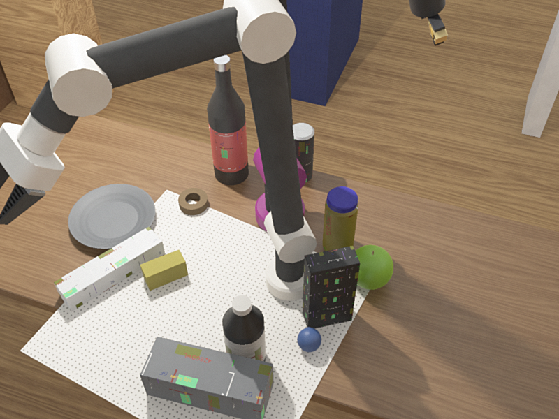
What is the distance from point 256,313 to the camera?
101.9cm

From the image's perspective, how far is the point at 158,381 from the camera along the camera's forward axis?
3.356 feet

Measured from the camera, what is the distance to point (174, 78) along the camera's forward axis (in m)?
2.67

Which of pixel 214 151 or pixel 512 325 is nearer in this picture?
pixel 512 325

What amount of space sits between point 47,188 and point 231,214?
559mm

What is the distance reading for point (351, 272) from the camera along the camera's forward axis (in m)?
1.05

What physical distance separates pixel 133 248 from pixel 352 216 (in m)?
0.42

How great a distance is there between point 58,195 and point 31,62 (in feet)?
3.82

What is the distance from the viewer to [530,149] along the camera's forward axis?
2368 mm

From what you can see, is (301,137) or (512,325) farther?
(301,137)

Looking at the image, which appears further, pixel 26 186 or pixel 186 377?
pixel 186 377

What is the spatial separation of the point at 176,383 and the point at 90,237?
0.42m

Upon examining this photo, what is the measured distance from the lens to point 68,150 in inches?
58.23

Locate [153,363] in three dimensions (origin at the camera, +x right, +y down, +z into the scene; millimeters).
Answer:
(-203, 249, 1036)

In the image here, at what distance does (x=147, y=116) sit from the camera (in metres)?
2.51

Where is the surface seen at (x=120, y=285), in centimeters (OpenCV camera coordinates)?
(-30.3, 14.6, 122.4)

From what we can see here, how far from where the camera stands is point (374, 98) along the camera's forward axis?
2573 mm
